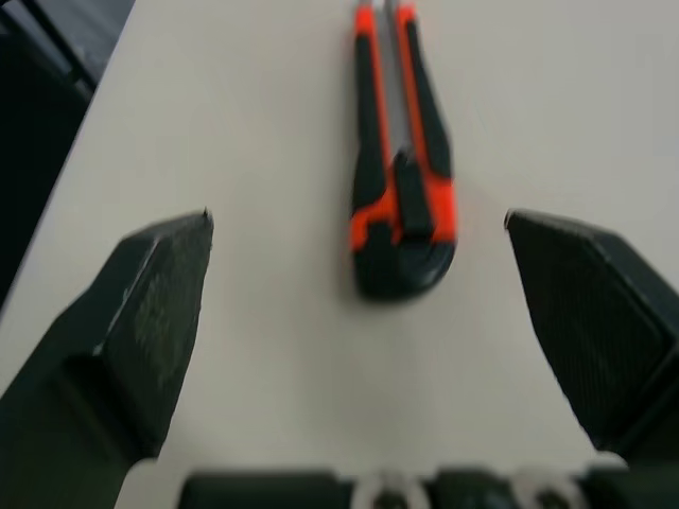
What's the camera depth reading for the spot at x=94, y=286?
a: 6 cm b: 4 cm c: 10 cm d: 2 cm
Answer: a: 6 cm
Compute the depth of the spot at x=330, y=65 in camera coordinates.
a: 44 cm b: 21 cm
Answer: b: 21 cm
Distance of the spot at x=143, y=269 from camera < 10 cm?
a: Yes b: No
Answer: a: Yes
